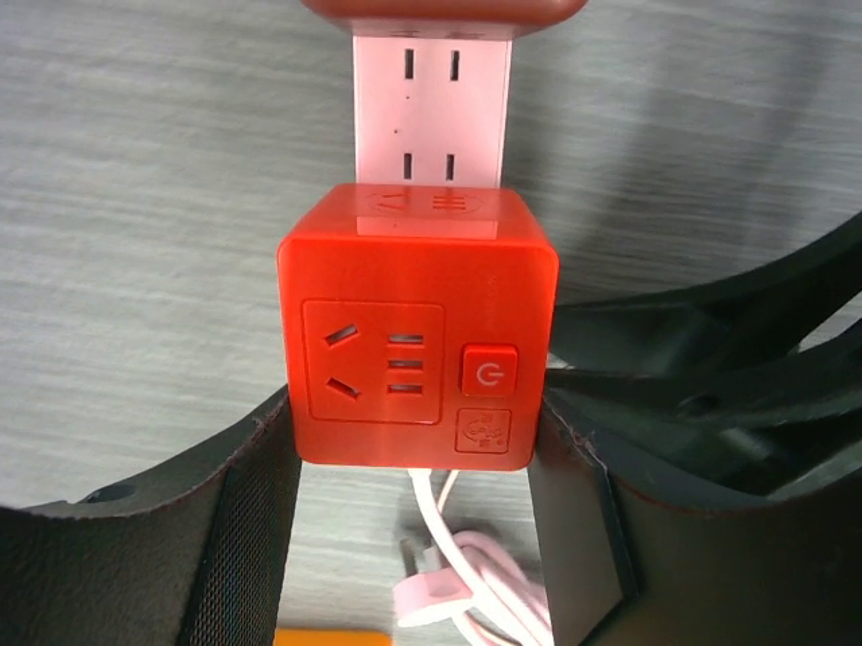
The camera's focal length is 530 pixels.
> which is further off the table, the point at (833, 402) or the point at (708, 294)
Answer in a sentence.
Of the point at (833, 402) and the point at (708, 294), the point at (833, 402) is higher.
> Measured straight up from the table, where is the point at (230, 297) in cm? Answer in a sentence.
Measured up from the table, the point at (230, 297) is at 0.0 cm.
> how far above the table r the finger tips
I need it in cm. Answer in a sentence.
The tool tip's height over the table is 7.4 cm.
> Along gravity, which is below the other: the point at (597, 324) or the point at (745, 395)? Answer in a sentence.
Of the point at (597, 324) and the point at (745, 395), the point at (597, 324) is lower.
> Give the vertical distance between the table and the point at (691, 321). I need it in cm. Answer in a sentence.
Relative to the table, the height of the point at (691, 321) is 4.1 cm.
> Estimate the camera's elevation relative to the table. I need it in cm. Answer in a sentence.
The lens's height over the table is 20.2 cm.
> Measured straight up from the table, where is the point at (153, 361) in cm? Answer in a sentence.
Measured up from the table, the point at (153, 361) is at 0.0 cm.
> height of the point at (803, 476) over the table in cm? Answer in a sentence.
The point at (803, 476) is 11.0 cm above the table.
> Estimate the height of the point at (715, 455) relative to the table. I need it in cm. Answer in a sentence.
Measured up from the table, the point at (715, 455) is at 9.5 cm.
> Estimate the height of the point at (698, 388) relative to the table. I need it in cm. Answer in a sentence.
The point at (698, 388) is 8.7 cm above the table.
